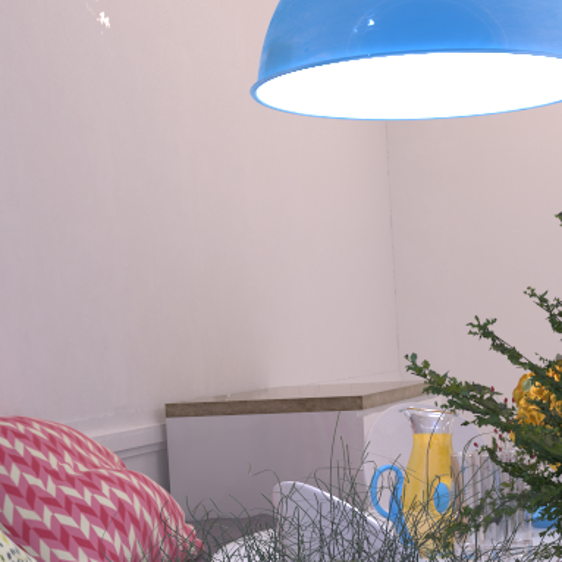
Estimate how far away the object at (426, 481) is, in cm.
230.0
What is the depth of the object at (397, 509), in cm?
248.0
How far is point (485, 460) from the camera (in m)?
2.404
